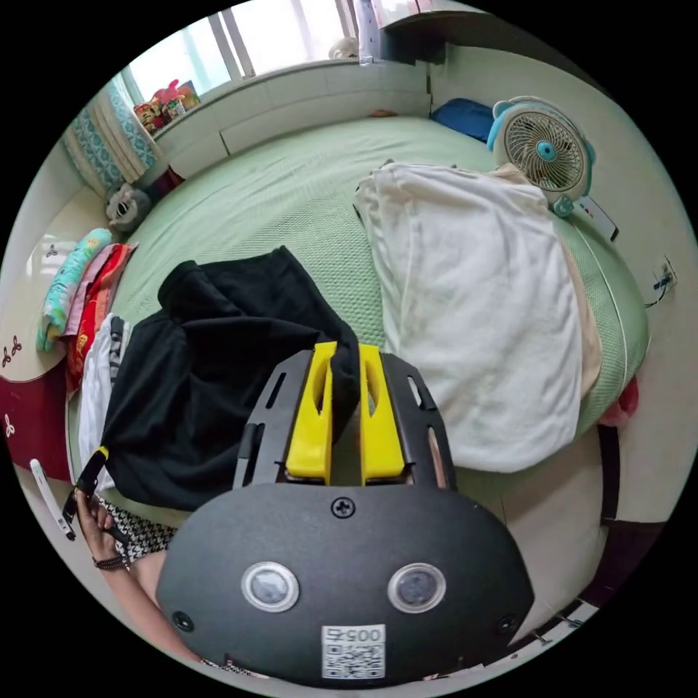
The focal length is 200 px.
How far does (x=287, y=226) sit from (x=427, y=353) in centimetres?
34.9

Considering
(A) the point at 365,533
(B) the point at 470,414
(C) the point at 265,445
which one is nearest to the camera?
(A) the point at 365,533

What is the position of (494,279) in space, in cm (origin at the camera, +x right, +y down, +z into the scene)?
(11.3, -5.9, 13.2)

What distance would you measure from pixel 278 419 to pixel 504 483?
28.3 cm

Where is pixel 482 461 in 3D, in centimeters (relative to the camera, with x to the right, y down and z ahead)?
(9.6, 7.9, 11.9)

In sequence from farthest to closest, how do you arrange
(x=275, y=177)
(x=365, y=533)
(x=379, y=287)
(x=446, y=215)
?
(x=275, y=177)
(x=379, y=287)
(x=446, y=215)
(x=365, y=533)

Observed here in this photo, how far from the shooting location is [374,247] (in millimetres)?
205

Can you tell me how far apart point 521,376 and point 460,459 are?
0.076 metres

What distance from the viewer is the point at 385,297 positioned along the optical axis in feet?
0.675

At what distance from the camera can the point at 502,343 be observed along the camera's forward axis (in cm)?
12.3

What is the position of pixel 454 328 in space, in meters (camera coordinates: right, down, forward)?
(0.076, -0.019, 0.139)

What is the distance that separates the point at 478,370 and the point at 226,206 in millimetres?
685

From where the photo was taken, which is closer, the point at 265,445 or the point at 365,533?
the point at 365,533

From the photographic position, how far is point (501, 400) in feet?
0.391

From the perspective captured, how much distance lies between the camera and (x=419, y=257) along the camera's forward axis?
0.514 feet

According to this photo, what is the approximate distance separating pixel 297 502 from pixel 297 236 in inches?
14.76

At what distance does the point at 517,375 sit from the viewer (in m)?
0.119

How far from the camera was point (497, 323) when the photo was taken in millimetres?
126

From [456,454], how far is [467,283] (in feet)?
0.434

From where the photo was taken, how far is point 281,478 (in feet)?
0.189

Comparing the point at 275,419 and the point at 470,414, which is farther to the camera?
the point at 470,414

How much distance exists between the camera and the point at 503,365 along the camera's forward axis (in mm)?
121

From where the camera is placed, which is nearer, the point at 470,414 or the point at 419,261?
the point at 470,414
